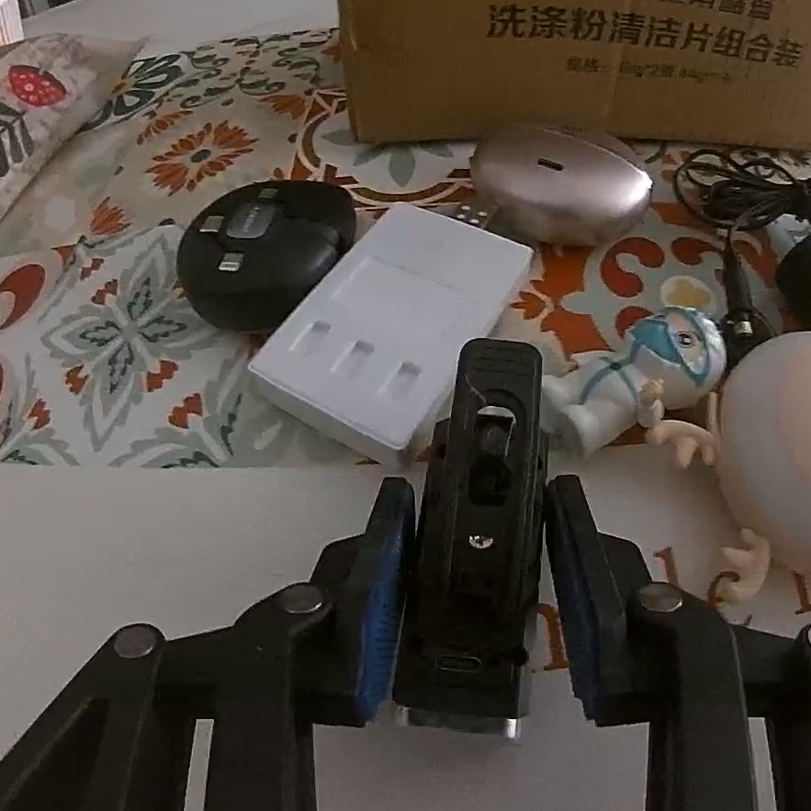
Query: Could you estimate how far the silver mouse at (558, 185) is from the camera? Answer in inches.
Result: 6.7 inches from the camera.
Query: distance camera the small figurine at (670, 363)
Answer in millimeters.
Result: The small figurine at (670, 363) sits about 134 millimeters away.
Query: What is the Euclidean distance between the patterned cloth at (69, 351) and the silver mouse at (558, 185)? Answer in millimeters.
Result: Roughly 174 millimeters in a straight line.
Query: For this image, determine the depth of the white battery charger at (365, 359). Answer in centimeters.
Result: That's 14.1 centimeters.
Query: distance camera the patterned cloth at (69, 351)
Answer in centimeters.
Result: About 15.7 centimeters from the camera.
